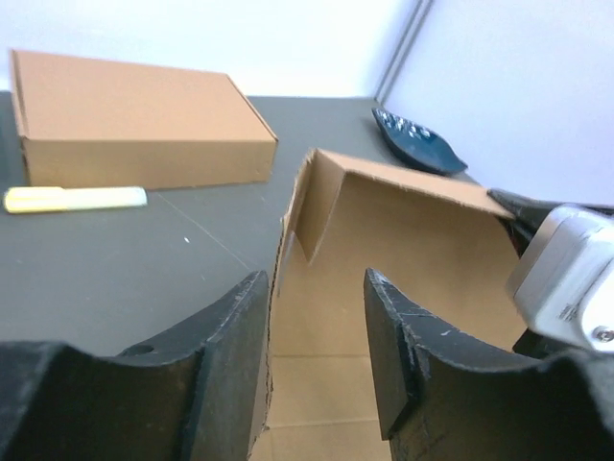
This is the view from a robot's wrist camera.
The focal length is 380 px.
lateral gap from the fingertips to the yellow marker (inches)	left 10
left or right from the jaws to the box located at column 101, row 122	left
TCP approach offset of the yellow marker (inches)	6
